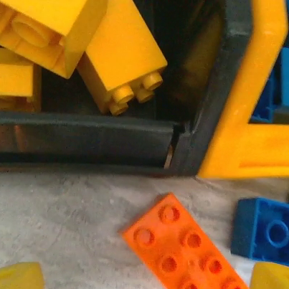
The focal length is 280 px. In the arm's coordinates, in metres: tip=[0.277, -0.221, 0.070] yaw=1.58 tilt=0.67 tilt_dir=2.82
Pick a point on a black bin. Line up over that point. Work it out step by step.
Black bin: pixel (47, 137)
Where the gripper would land: (120, 259)
Error right in the picture ~ -0.036 m
Error up in the picture ~ 0.050 m
Picture right, in the arm's axes = (cos(yaw), sin(yaw)) = (cos(1.58), sin(1.58)) = (-0.009, 1.000)
Picture up, in the arm's axes = (-sin(yaw), cos(yaw)) = (-1.000, -0.009)
Move = error right * picture right + error up * picture up = -0.036 * (-0.009, 1.000) + 0.050 * (-1.000, -0.009) = (-0.050, -0.036) m
Target = tip + move = (0.277, -0.221) + (-0.050, -0.036) = (0.227, -0.257) m
Distance to move = sqrt((-0.050)**2 + (-0.036)**2) = 0.062 m
Lined up before the move (within 0.02 m)? 0.062 >= 0.02, so no
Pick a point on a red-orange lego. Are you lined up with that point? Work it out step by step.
Red-orange lego: pixel (186, 262)
Where the gripper would land: (120, 259)
Error right in the picture ~ 0.028 m
Error up in the picture ~ 0.001 m
Picture right, in the arm's axes = (cos(yaw), sin(yaw)) = (cos(1.58), sin(1.58)) = (-0.009, 1.000)
Picture up, in the arm's axes = (-sin(yaw), cos(yaw)) = (-1.000, -0.009)
Move = error right * picture right + error up * picture up = 0.028 * (-0.009, 1.000) + 0.001 * (-1.000, -0.009) = (-0.001, 0.028) m
Target = tip + move = (0.277, -0.221) + (-0.001, 0.028) = (0.276, -0.193) m
Distance to move = sqrt((-0.001)**2 + 0.028**2) = 0.028 m
Lined up (within 0.02 m)? 0.028 >= 0.02, so no
